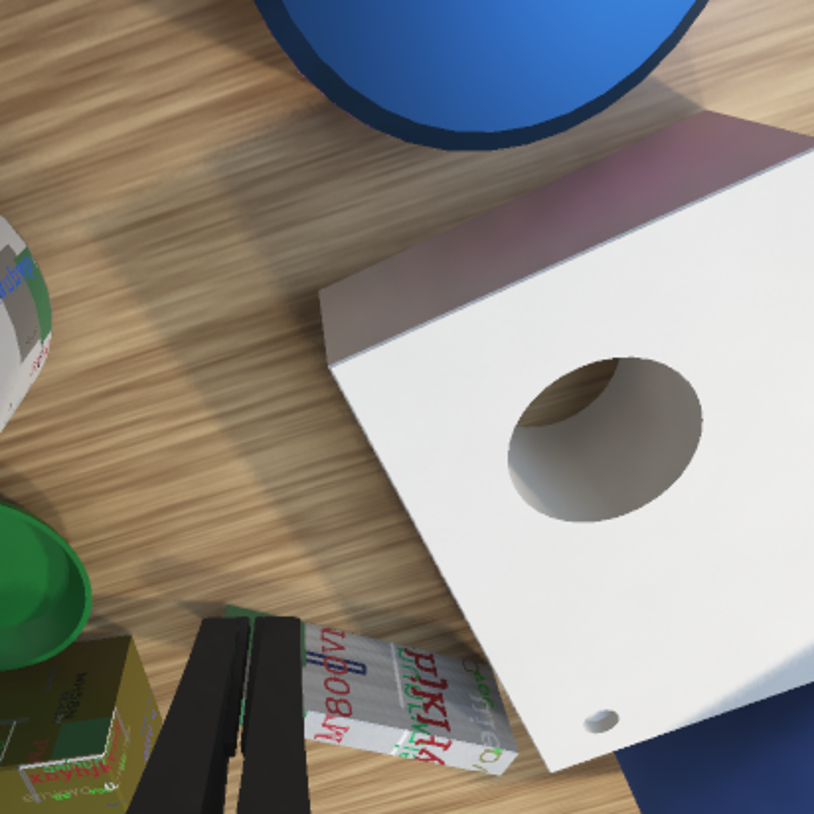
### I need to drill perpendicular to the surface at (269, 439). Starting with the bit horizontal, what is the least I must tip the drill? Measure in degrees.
90 degrees

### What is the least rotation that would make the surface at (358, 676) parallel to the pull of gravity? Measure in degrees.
0 degrees

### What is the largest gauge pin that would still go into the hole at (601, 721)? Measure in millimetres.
10 mm

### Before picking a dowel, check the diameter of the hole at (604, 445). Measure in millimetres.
42 mm

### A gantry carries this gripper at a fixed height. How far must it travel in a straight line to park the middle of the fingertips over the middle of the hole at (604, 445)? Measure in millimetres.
77 mm

